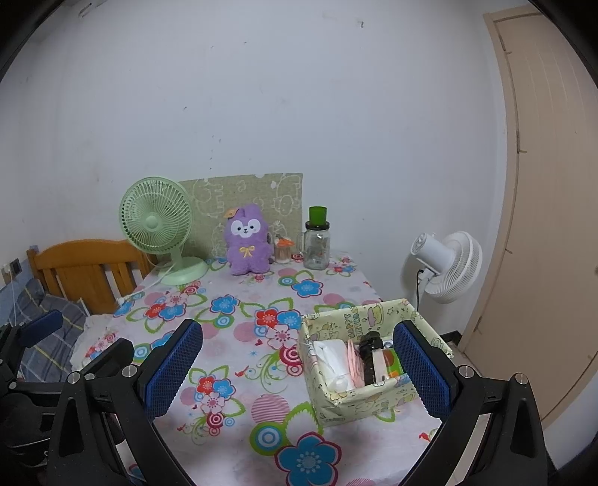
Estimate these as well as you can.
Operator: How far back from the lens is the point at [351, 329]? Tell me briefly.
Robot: Relative to the camera, the point at [351, 329] sits at a depth of 37.2cm.
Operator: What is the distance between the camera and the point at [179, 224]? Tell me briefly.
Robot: Looking through the camera, the point at [179, 224] is about 54.0cm away.
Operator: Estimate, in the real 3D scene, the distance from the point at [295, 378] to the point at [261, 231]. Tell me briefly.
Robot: The direct distance between the point at [295, 378] and the point at [261, 231] works out to 46.1cm.
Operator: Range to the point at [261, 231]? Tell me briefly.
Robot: The distance from the camera to the point at [261, 231] is 70.1cm.
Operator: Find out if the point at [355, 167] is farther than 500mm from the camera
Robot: yes
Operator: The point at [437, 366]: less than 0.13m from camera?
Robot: yes
